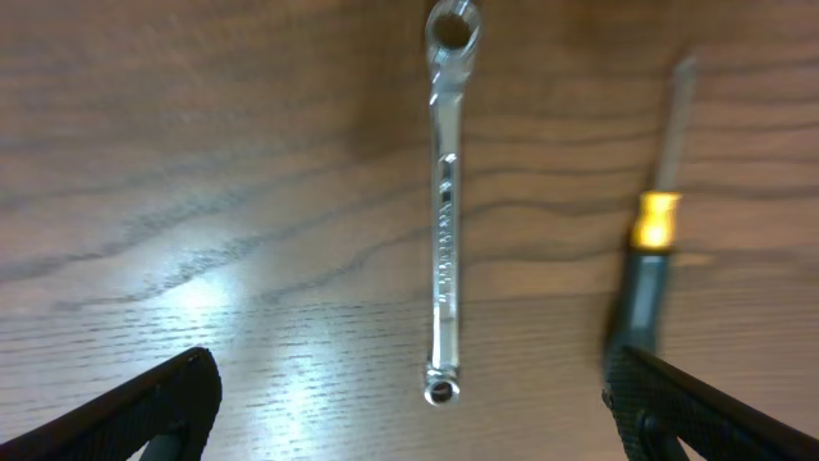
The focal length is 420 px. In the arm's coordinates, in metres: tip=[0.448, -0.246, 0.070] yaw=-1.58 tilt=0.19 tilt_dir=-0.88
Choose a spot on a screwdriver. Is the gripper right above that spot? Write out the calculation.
Screwdriver: at (632, 332)
Where the gripper would land: (377, 255)
Gap right in the image ≈ 0.111 m
Gap up in the image ≈ -0.036 m
Image right, in the arm's axes = (cos(yaw), sin(yaw)) = (cos(-1.58), sin(-1.58)) = (-0.009, -1.000)
Image up, in the arm's axes = (-sin(yaw), cos(yaw)) = (1.000, -0.009)
Move = gap right × image right + gap up × image up = 0.111 × (-0.009, -1.000) + (-0.036) × (1.000, -0.009) = (-0.037, -0.111) m
Goal = tip + move = (0.448, -0.246) + (-0.037, -0.111) = (0.411, -0.357) m
Length of the move = √((-0.037)² + (-0.111)²) = 0.117 m
Lined up (within 0.02 m)? 0.117 ≥ 0.02, so no
